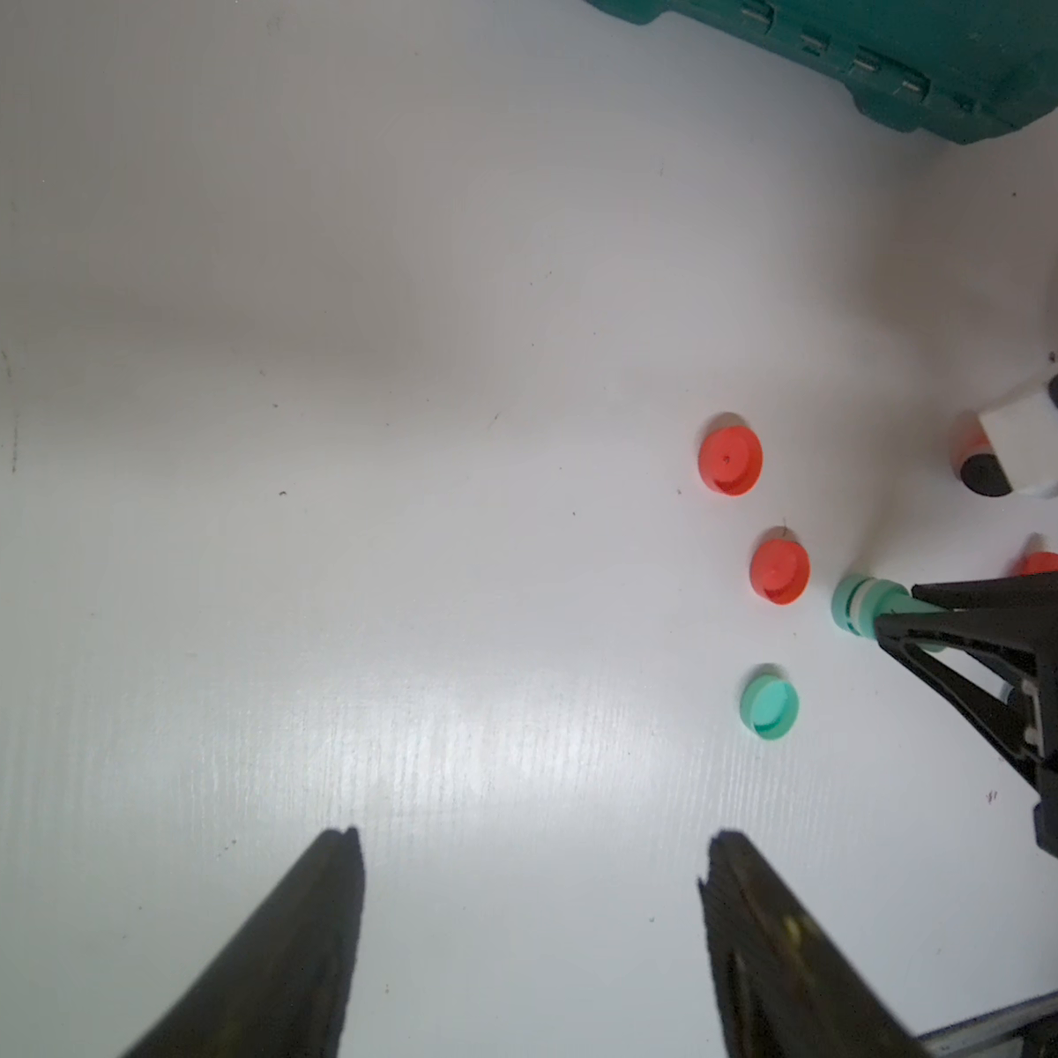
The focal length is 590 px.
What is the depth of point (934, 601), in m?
0.255
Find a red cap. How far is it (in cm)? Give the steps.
Position in the image: (733, 457)
Opposite edges: (730, 426), (730, 495)
Apparent span = 495 - 426 = 69 px
True span ~ 2.7 cm
Distance from the camera = focal length * true span / apparent span = 590 * 2.7 / 69 = 23.1 cm
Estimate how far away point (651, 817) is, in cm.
25.6
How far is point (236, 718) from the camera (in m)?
0.194
